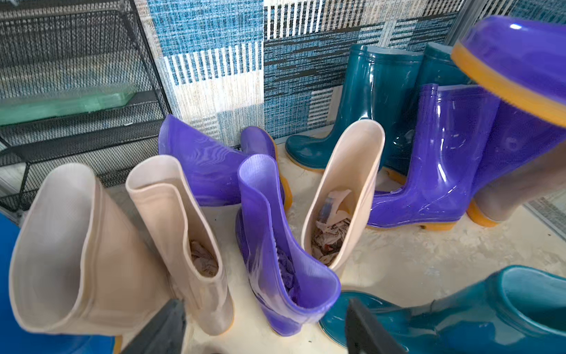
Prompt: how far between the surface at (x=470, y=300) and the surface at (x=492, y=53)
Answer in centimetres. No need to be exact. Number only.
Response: 20

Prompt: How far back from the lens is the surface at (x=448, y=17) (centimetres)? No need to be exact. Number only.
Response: 67

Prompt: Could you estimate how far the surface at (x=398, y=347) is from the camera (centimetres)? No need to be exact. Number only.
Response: 8

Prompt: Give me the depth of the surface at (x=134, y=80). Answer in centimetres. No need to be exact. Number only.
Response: 44

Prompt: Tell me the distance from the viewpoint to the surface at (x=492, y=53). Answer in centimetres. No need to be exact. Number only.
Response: 18

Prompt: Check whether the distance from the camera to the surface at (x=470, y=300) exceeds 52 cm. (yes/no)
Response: no

